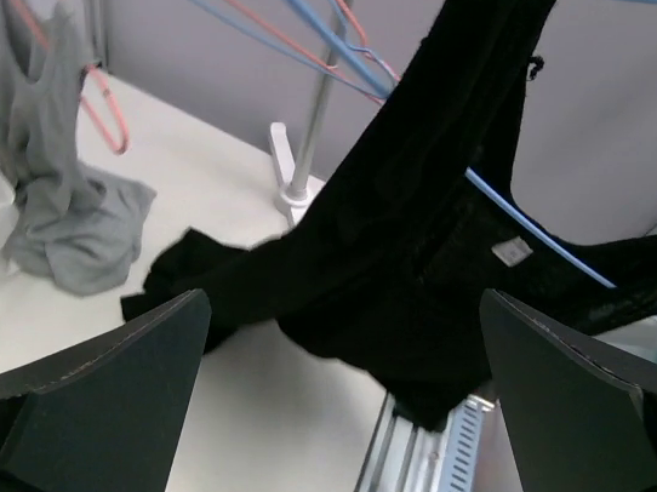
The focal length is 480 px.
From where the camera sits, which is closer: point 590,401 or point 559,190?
point 590,401

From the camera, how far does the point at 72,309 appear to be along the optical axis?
56.8 centimetres

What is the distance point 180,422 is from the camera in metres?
0.129

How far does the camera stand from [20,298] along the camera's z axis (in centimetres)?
55.9

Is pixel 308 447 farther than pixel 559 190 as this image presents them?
No

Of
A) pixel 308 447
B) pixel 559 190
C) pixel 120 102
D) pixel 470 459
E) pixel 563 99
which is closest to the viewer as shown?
pixel 308 447

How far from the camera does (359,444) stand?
0.558 meters

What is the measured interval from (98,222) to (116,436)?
57.0 centimetres

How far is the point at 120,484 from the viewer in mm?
96

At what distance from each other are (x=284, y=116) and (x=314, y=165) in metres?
0.105

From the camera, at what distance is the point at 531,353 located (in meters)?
0.108

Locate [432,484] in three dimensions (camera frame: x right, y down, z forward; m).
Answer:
(0.121, 0.278, 0.547)

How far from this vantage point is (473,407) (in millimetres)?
631

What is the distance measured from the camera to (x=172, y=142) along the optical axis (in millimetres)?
806

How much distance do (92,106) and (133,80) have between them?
0.528ft

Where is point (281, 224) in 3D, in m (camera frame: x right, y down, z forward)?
(-0.073, -0.033, 0.754)

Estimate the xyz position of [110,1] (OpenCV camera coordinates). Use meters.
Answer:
(-0.385, -0.432, 0.850)

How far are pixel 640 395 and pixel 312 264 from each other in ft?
0.839

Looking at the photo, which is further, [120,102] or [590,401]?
[120,102]

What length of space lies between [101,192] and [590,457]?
0.617 metres

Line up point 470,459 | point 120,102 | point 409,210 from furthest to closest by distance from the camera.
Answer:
point 120,102 → point 470,459 → point 409,210

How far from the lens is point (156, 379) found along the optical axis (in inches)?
4.46

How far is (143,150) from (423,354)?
0.594 m
